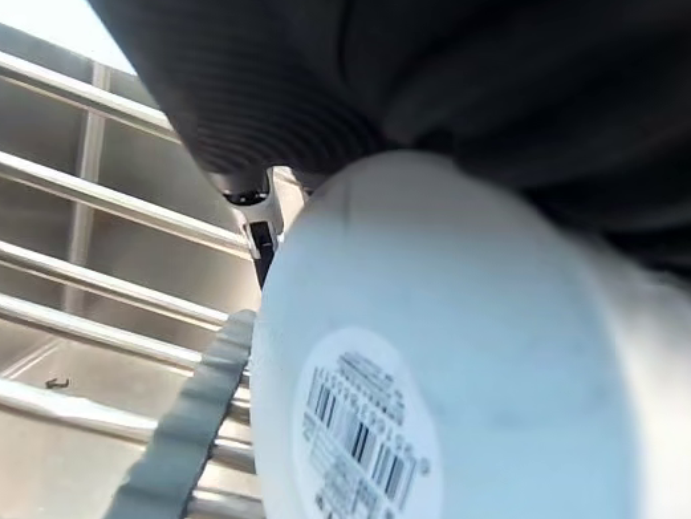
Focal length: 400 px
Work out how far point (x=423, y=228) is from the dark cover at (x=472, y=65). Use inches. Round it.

Approximately 1 inch.

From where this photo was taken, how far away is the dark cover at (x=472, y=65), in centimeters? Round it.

The depth is 5 centimeters.

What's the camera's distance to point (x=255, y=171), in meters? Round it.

Looks like 0.10 meters.

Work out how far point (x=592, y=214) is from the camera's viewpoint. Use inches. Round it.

Around 2 inches.

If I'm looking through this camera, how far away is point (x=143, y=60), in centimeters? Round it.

Depth: 8 centimeters.

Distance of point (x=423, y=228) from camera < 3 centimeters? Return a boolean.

false

